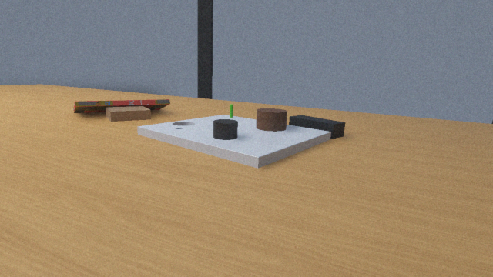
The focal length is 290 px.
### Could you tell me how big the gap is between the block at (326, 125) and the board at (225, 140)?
About 4 mm.

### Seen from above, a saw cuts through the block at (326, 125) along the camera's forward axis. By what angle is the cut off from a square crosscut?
About 48 deg.

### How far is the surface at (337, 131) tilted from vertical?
About 0 deg.

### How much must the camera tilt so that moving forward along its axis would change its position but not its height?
About 13 deg.

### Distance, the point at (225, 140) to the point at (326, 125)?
About 179 mm.

